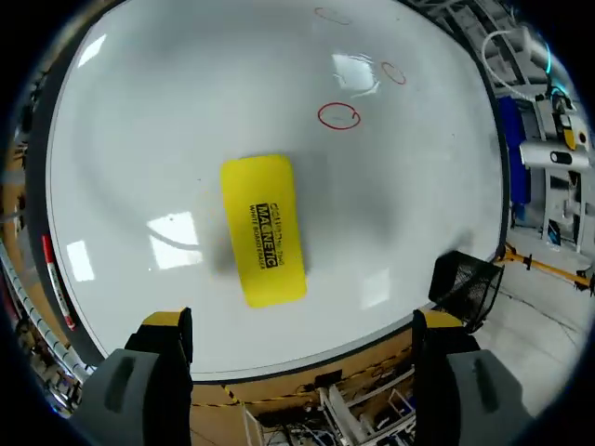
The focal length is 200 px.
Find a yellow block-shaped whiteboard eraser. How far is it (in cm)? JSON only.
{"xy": [257, 185], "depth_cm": 12.3}
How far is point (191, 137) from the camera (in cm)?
12.6
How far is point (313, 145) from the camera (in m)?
0.156
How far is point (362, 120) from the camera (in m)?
0.165
